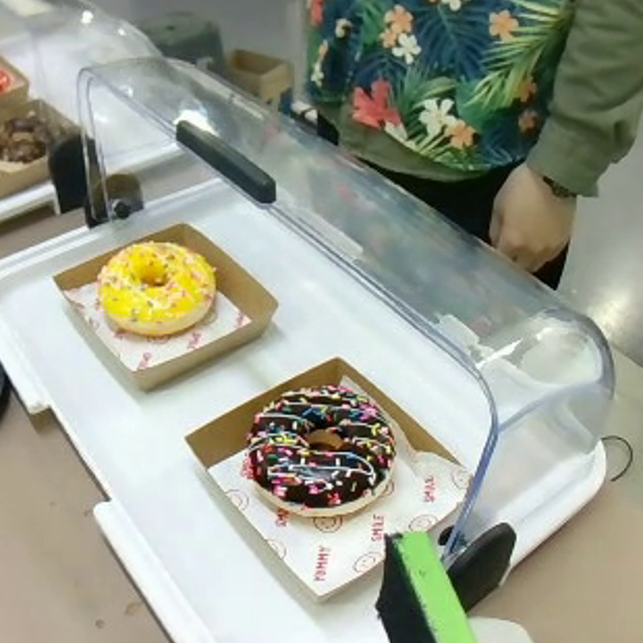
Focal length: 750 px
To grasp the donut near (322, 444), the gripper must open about 91mm.
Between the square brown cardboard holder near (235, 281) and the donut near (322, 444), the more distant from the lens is the square brown cardboard holder.
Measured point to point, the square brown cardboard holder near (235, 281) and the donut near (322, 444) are 193mm apart.
